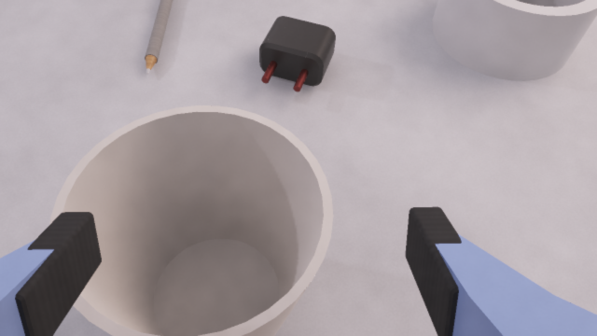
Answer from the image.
**Say which is more distant from the camera: the spot at pixel x=373, y=56 or the cup near x=200, y=224.**
It's the spot at pixel x=373, y=56.

**Please identify which of the spot at pixel x=24, y=220 and the charger near x=297, y=51 is nearest the camera.**
Pretty sure it's the spot at pixel x=24, y=220.

**In the actual world, the spot at pixel x=373, y=56 is how far from the cup near x=200, y=224?**
Best guess: 16 centimeters.

**If I'm looking through this camera, how far away is the spot at pixel x=590, y=174?**
26 centimeters.

**Taking the spot at pixel x=323, y=53 as the closer one, how much farther is the spot at pixel x=153, y=15?**
by 5 centimeters

